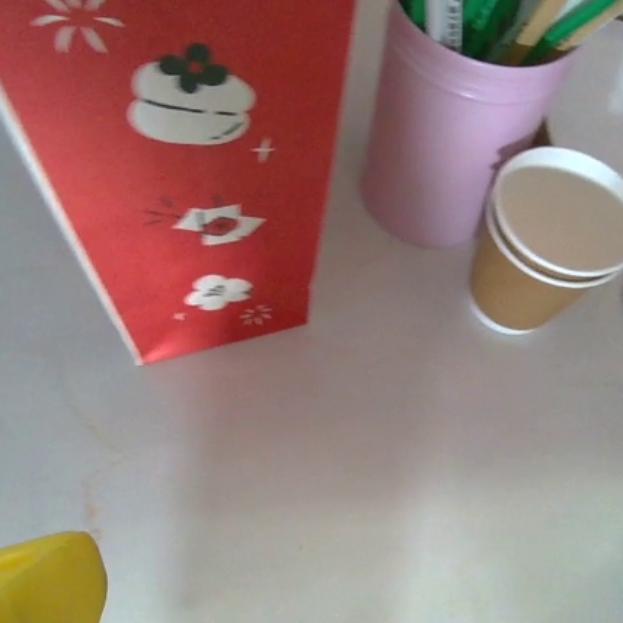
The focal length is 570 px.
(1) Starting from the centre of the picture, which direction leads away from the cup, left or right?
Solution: Left
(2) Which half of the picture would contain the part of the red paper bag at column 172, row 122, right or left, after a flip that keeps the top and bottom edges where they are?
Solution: Right
